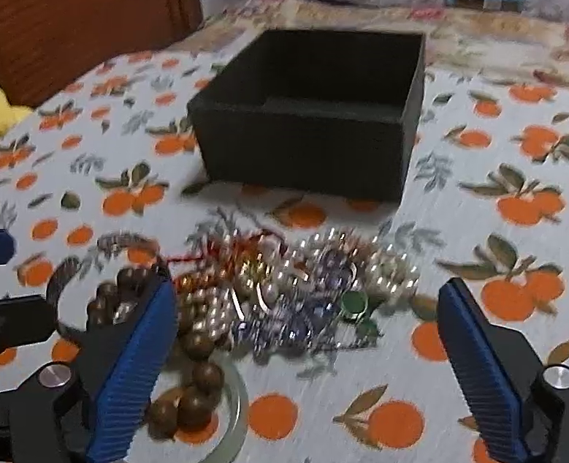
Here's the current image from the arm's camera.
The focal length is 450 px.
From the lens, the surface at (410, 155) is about 0.27 meters away.
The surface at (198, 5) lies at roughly 2.11 meters from the camera.
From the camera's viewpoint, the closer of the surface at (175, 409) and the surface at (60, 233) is the surface at (175, 409).
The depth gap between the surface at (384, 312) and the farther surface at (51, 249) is 0.06 meters.
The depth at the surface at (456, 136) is 0.29 meters.
